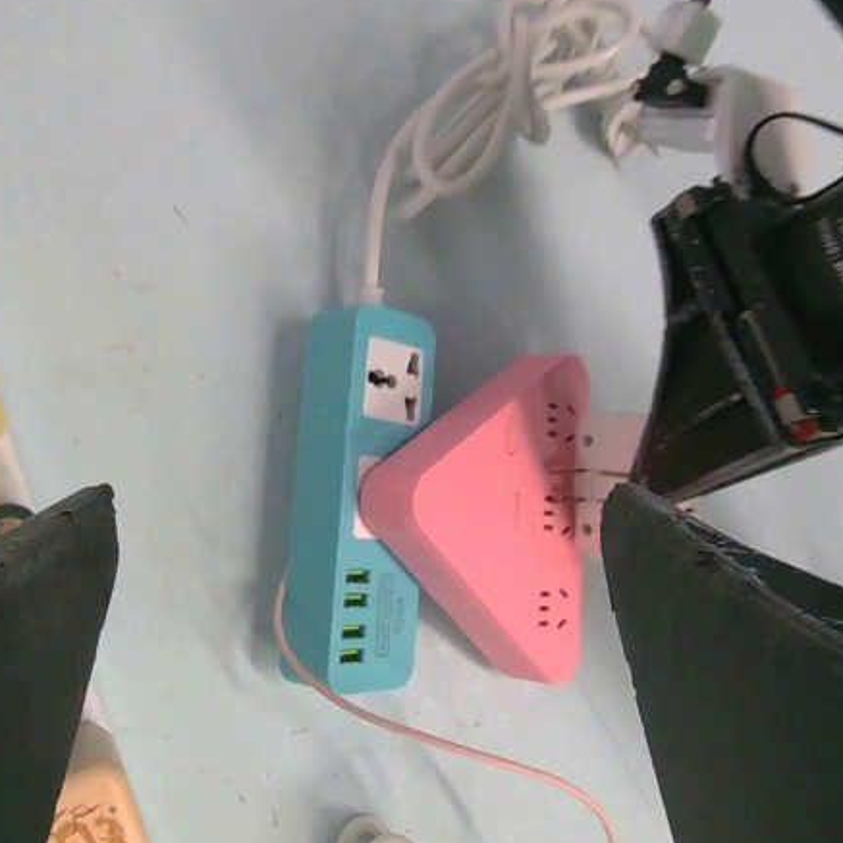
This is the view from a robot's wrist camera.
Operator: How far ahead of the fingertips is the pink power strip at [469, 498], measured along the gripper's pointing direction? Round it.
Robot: The pink power strip at [469, 498]: 0.11 metres.
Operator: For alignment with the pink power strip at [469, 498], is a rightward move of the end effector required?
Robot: yes
